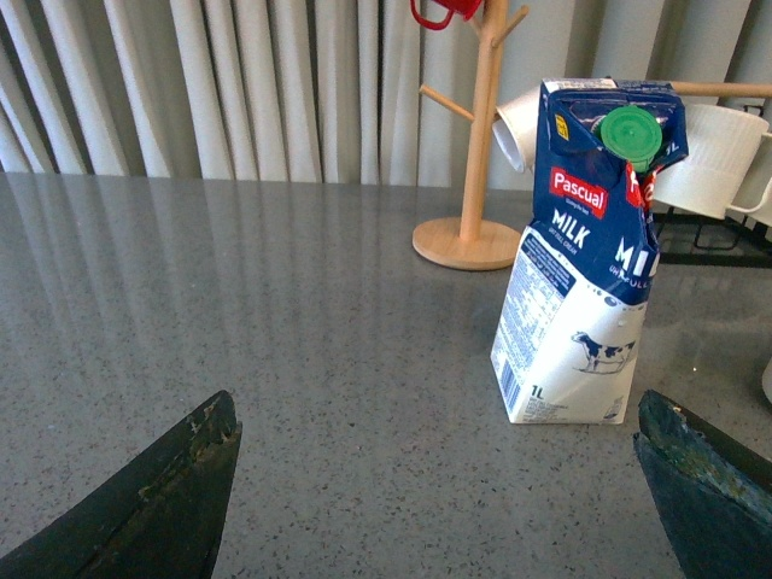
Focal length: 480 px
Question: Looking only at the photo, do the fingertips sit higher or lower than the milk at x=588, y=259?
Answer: lower

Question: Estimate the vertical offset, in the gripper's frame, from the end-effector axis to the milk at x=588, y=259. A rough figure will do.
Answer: down by 0.04 m

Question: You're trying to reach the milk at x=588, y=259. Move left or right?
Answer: right

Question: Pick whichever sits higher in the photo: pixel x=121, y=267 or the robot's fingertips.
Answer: pixel x=121, y=267

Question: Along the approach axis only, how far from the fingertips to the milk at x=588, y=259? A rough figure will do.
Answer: 0.15 m

